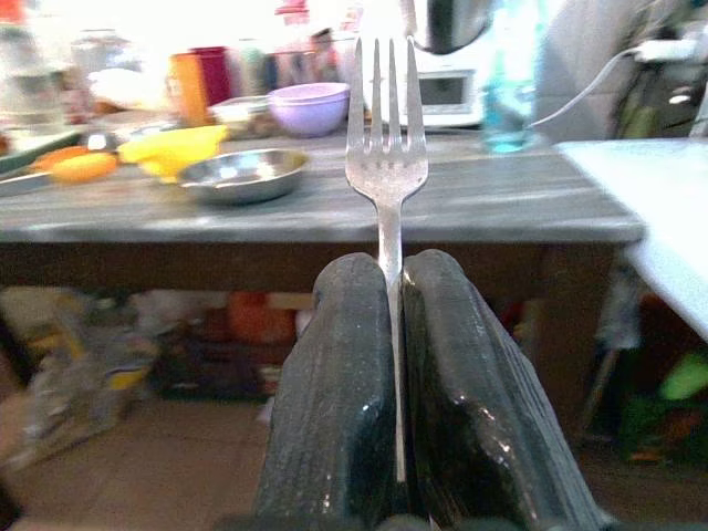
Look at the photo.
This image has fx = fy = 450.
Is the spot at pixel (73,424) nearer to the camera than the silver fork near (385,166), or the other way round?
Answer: the silver fork near (385,166)
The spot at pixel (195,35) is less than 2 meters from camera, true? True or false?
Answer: true
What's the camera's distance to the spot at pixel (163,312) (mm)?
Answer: 1151 millimeters
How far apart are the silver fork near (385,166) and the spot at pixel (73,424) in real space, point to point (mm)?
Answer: 1267 millimeters
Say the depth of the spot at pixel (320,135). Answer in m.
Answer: 0.822 meters
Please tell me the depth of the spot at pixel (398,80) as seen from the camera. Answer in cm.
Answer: 14.6 centimeters
